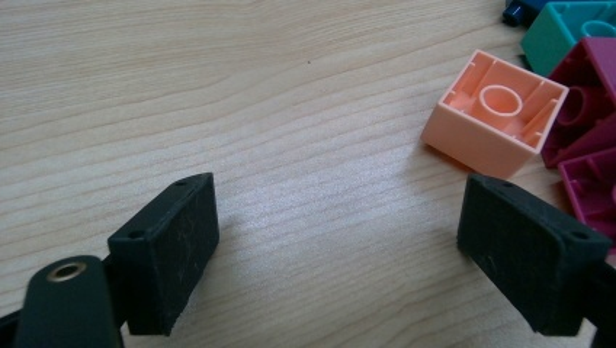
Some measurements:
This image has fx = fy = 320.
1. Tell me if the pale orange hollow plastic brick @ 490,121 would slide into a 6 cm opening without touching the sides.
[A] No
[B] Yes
[B]
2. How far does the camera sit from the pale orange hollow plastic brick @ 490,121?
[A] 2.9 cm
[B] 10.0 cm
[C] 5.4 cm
[B]
